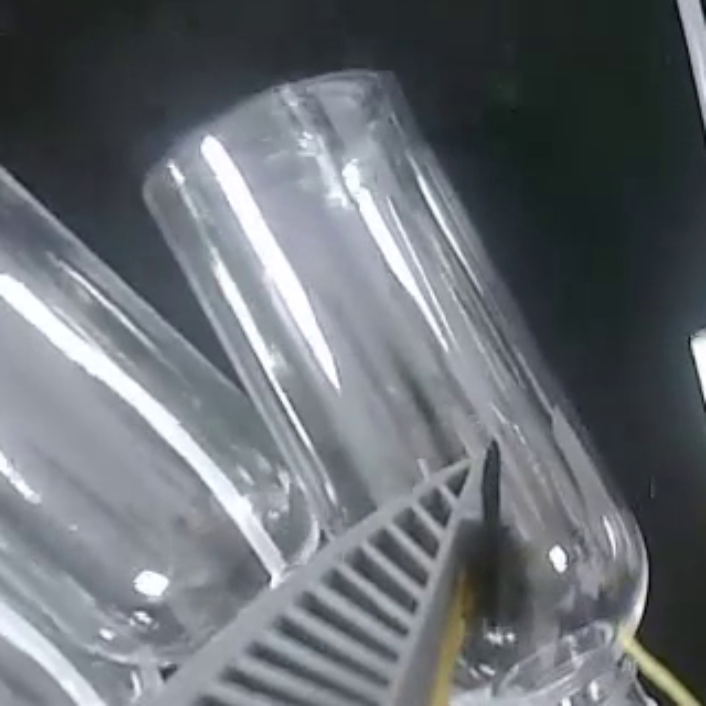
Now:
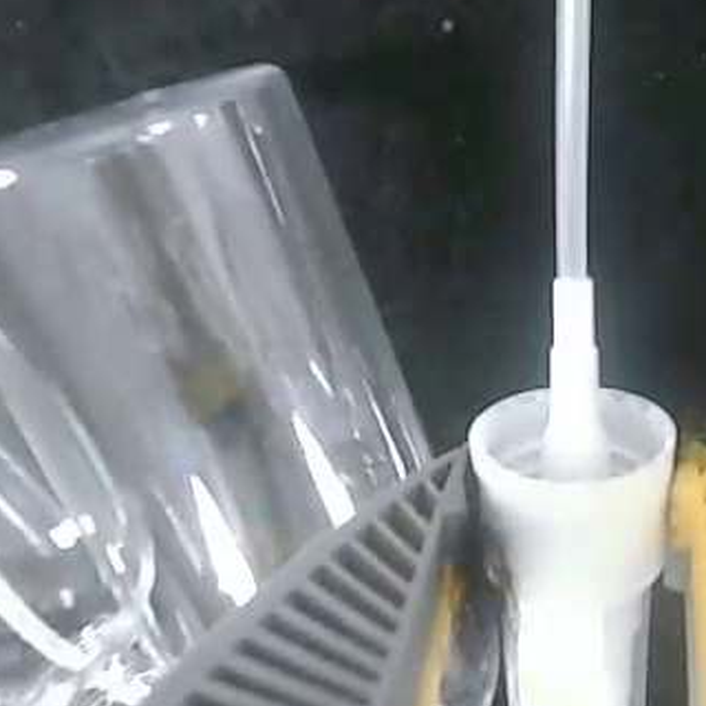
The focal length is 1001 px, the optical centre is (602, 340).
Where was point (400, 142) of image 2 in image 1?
[481, 197]
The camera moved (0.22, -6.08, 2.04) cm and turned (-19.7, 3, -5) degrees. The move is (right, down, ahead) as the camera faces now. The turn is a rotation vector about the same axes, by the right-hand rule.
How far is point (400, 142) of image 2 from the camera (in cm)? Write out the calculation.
Match in image 1: (481, 197)
Lens distortion: small
Without the rotation = (481, 197) rotated by (19.7, -3, 5) degrees = (440, -206)
Disparity in y = -206 - 142 = -348 px
Pixels from centre = -206 - 340 = -546 px
Depth = (focal length * move down - pixels from centre * move ahead) / disparity = (1001 * (-6.08) - (-546) * 2.04) / (-348) = (-6086.08 - (-1113.84)) / (-348) = -4972.24 / (-348) = 14.3 cm
